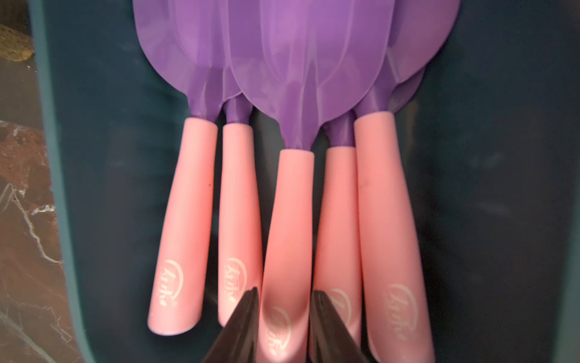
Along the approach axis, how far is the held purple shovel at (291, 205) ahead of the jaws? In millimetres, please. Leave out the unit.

17

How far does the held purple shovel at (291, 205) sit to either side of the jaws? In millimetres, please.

right 3

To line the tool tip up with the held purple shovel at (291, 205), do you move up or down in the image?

up

